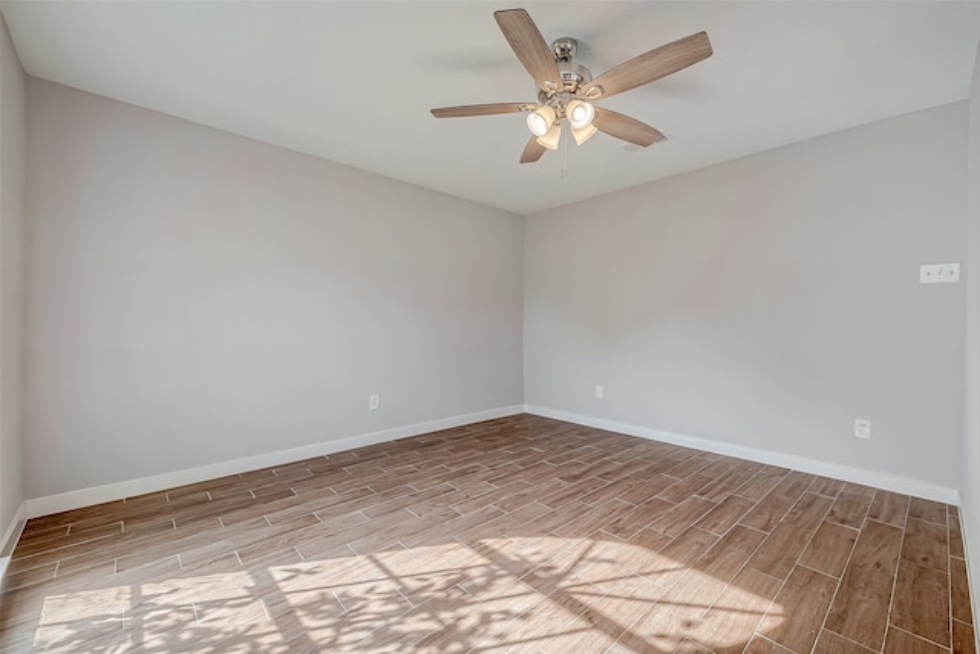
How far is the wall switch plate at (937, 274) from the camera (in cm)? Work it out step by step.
Opposite edges: (919, 274), (960, 272)
Physical span ≈ 25.9 cm
Span in pixels = √((960 − 919)² + (274 − 272)²) = 41 px
Focal length ≈ 410 px
Distance = focal length × physical span / span in pixels = 410 × 25.9 / 41 = 259.0 cm
